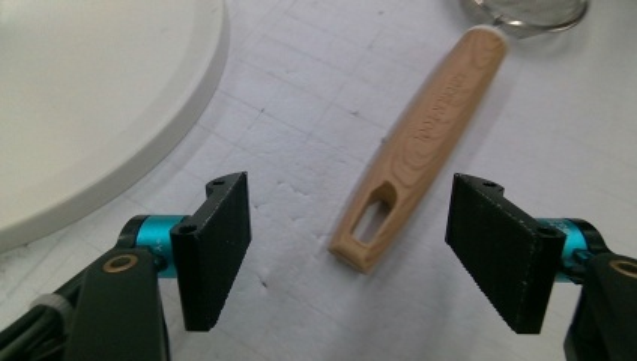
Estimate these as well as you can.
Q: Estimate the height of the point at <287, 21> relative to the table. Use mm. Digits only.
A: 0
